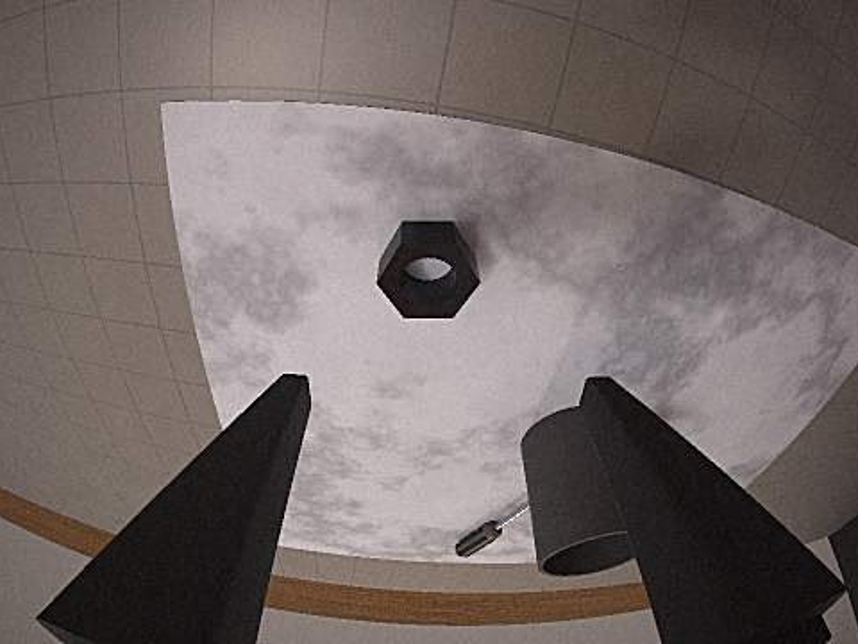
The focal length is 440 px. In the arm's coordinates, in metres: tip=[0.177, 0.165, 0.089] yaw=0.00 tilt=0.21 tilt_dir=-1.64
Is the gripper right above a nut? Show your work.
Nut: pixel (433, 290)
Going straight down, the gripper lands at: (437, 217)
Error right in the picture ≈ -0.001 m
Error up in the picture ≈ -0.033 m
Picture right, in the arm's axes = (cos(yaw), sin(yaw)) = (cos(0.00), sin(0.00)) = (1.000, 0.000)
Picture up, in the arm's axes = (-sin(yaw), cos(yaw)) = (0.000, 1.000)
Move = error right × picture right + error up × picture up = -0.001 × (1.000, 0.000) + (-0.033) × (0.000, 1.000) = (-0.001, -0.033) m
Goal = tip + move = (0.177, 0.165) + (-0.001, -0.033) = (0.176, 0.132) m
Length of the move = √((-0.001)² + (-0.033)²) = 0.033 m
Lined up (within 0.02 m)? 0.033 ≥ 0.02, so no
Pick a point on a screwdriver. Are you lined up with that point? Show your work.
Screwdriver: pixel (485, 533)
Going straight down, the gripper lands at: (437, 217)
Error right in the picture ≈ 0.062 m
Error up in the picture ≈ -0.292 m
Picture right, in the arm's axes = (cos(yaw), sin(yaw)) = (cos(0.00), sin(0.00)) = (1.000, 0.000)
Picture up, in the arm's axes = (-sin(yaw), cos(yaw)) = (0.000, 1.000)
Move = error right × picture right + error up × picture up = 0.062 × (1.000, 0.000) + (-0.292) × (0.000, 1.000) = (0.062, -0.292) m
Goal = tip + move = (0.177, 0.165) + (0.062, -0.292) = (0.239, -0.127) m
Length of the move = √(0.062² + (-0.292)²) = 0.299 m
Lined up (within 0.02 m)? 0.299 ≥ 0.02, so no
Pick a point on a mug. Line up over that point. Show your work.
Mug: pixel (571, 499)
Going straight down, the gripper lands at: (437, 217)
Error right in the picture ≈ 0.082 m
Error up in the picture ≈ -0.133 m
Picture right, in the arm's axes = (cos(yaw), sin(yaw)) = (cos(0.00), sin(0.00)) = (1.000, 0.000)
Picture up, in the arm's axes = (-sin(yaw), cos(yaw)) = (0.000, 1.000)
Move = error right × picture right + error up × picture up = 0.082 × (1.000, 0.000) + (-0.133) × (0.000, 1.000) = (0.082, -0.133) m
Goal = tip + move = (0.177, 0.165) + (0.082, -0.133) = (0.259, 0.032) m
Length of the move = √(0.082² + (-0.133)²) = 0.156 m
Lined up before the move (within 0.02 m)? 0.156 ≥ 0.02, so no
